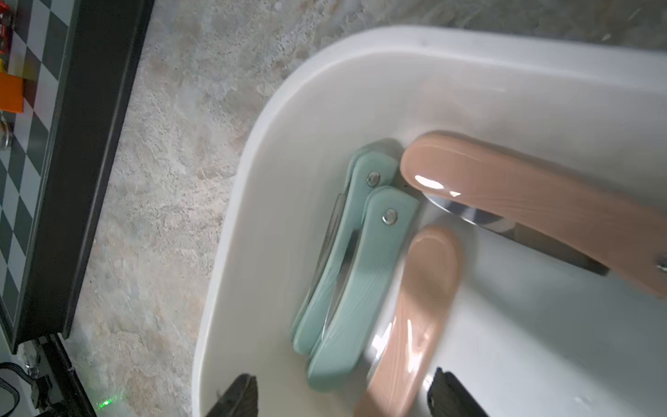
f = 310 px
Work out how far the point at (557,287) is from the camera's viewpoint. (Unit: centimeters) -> 10.6 centimeters
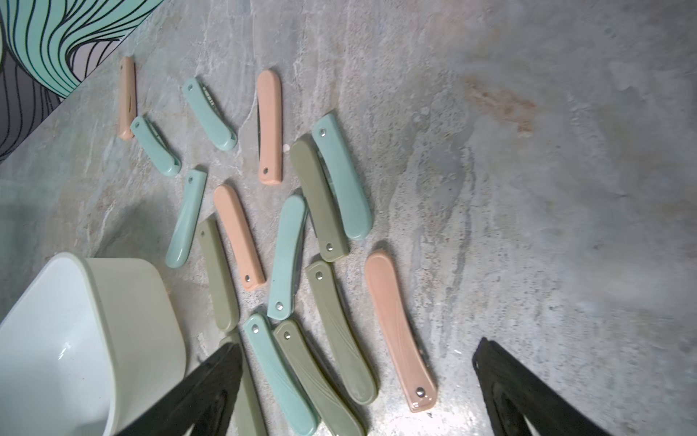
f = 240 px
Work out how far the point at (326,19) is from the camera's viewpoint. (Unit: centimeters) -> 21.0 centimeters
